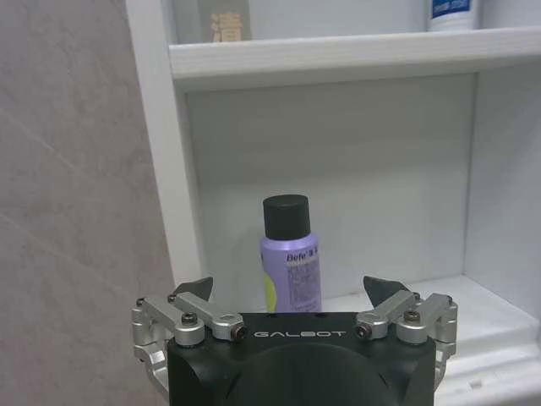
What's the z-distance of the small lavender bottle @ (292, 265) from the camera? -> about 24 centimeters
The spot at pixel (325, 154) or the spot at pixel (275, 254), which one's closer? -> the spot at pixel (275, 254)
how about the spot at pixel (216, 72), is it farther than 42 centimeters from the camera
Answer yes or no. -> no
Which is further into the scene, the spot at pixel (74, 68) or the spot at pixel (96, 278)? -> the spot at pixel (96, 278)
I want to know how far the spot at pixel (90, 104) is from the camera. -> about 26 centimeters
